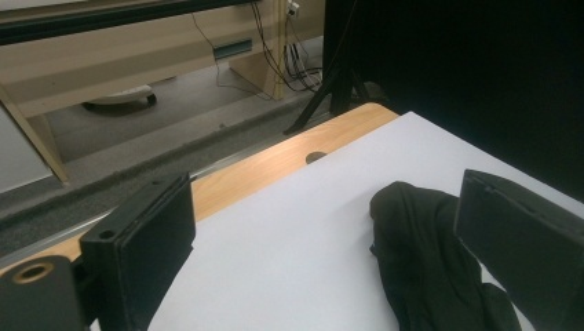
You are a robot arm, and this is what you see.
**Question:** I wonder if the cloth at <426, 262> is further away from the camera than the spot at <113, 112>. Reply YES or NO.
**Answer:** NO

